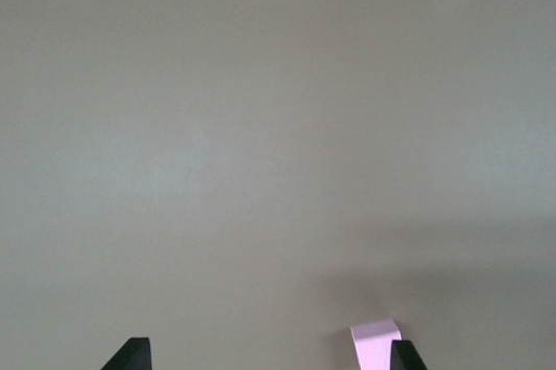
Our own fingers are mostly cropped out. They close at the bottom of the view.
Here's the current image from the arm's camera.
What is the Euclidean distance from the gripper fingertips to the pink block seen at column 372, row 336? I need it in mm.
432 millimeters

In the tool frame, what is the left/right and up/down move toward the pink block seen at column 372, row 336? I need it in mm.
right by 117 millimeters; down by 149 millimeters

